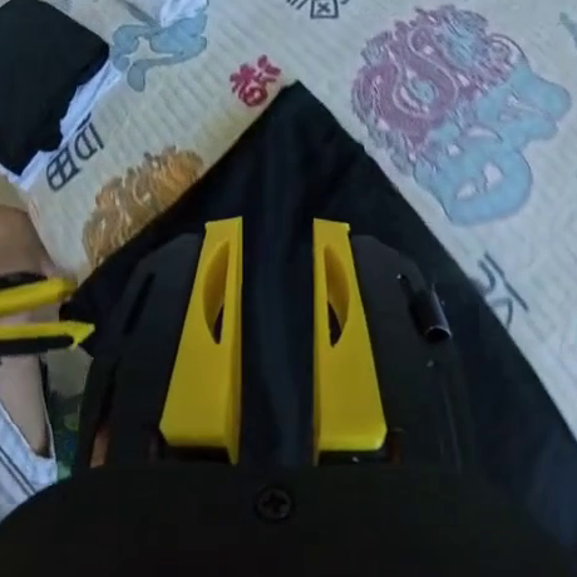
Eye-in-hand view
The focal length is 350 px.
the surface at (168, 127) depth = 28.8 cm
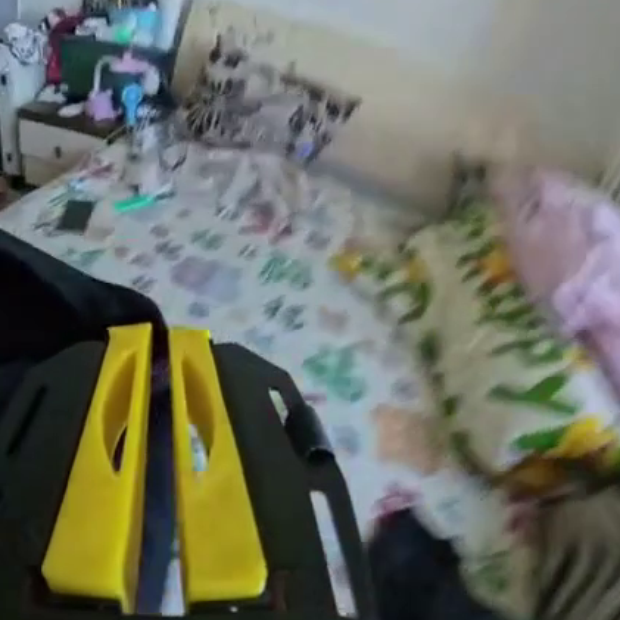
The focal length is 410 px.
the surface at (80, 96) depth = 150.6 cm
